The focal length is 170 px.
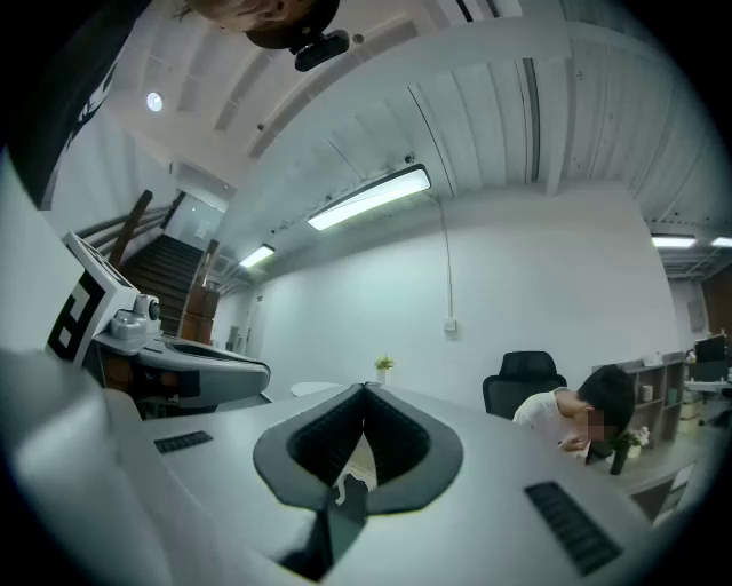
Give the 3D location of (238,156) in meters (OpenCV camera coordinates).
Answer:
(-1.301, -1.387, 1.222)

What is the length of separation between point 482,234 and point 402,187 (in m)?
0.741

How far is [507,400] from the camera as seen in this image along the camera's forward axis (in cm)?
70.5

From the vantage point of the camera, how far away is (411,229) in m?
1.618

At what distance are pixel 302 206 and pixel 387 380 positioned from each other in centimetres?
201.0

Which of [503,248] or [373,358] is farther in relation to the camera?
[373,358]

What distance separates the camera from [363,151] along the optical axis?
116.4 cm

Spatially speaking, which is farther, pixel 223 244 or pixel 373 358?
pixel 223 244

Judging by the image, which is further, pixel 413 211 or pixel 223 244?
pixel 223 244

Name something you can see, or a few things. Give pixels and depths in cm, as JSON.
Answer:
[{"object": "vase", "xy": [382, 373], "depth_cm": 112.6}]

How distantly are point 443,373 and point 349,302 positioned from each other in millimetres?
1100

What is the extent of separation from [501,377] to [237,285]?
5.242 meters

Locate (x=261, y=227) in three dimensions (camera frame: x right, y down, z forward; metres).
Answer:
(-1.538, -0.956, 2.196)

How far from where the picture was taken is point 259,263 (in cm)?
337.8

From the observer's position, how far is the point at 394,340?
135.8 cm

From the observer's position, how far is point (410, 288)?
1.424 meters

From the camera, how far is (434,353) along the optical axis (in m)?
1.144

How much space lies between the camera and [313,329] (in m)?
1.972
